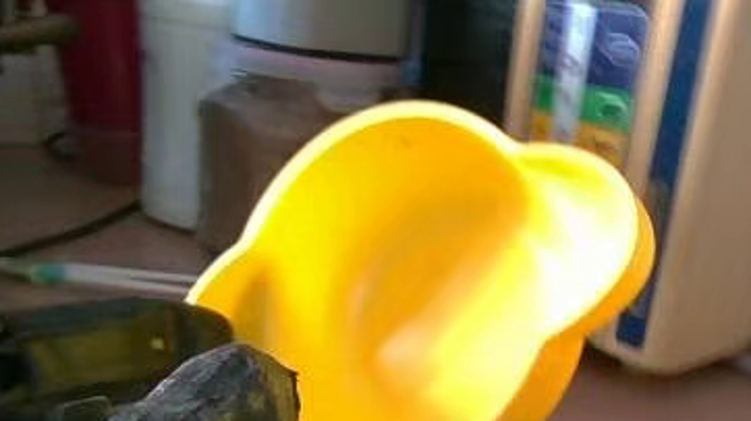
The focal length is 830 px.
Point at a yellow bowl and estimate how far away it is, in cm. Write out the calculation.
Location: (428, 264)
Edge pixels: (275, 179), (561, 395)
Span in pixels = √((561 − 275)² + (395 − 179)²) = 358 px
Real span ≈ 11.8 cm
Distance = focal length × real span ÷ span in pixels = 830 × 11.8 ÷ 358 = 27.4 cm
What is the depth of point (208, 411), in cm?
7.8
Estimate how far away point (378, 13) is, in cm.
52.3
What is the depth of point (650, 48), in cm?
41.0
